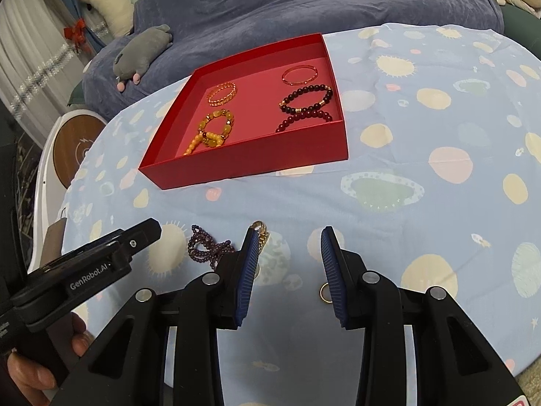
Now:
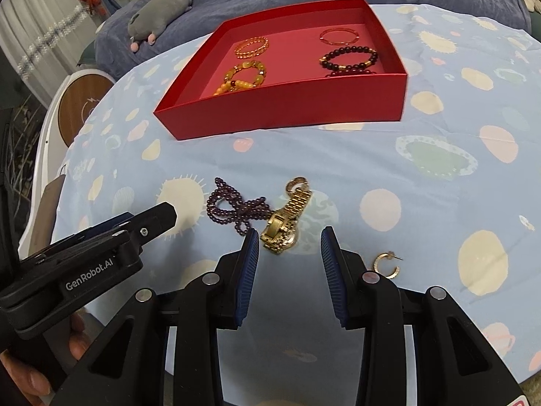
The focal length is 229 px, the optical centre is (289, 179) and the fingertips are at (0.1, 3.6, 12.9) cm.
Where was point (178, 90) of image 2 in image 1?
[158, 144]
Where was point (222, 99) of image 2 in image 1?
[194, 157]
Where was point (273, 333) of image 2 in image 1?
[244, 348]
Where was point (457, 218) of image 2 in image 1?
[401, 246]
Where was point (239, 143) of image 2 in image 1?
[211, 193]
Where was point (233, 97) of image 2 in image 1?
[202, 155]
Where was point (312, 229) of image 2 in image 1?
[270, 264]
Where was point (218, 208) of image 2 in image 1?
[196, 249]
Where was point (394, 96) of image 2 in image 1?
[339, 139]
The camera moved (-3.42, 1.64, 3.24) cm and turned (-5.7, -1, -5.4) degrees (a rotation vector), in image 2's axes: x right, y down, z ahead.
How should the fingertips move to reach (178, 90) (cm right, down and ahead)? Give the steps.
In image 1: (158, 144)
Lens distortion: too large to triangulate
Depth ≈ 23.7 cm
Right of the camera ≈ -13.3 cm
Down from the camera ≈ -10.7 cm
Offset = (right, down, depth) - fingertips = (-13.3, -10.7, 23.7) - (0.1, 3.6, 12.9) = (-13.4, -14.3, 10.8) cm
Between the fingers? no
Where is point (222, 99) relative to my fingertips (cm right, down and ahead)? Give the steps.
In image 1: (194, 157)
Lens distortion: too large to triangulate
Depth ≈ 18.1 cm
Right of the camera ≈ -5.7 cm
Down from the camera ≈ -6.8 cm
Offset = (right, down, depth) - fingertips = (-5.7, -6.8, 18.1) - (0.1, 3.6, 12.9) = (-5.8, -10.4, 5.2) cm
Between the fingers? no
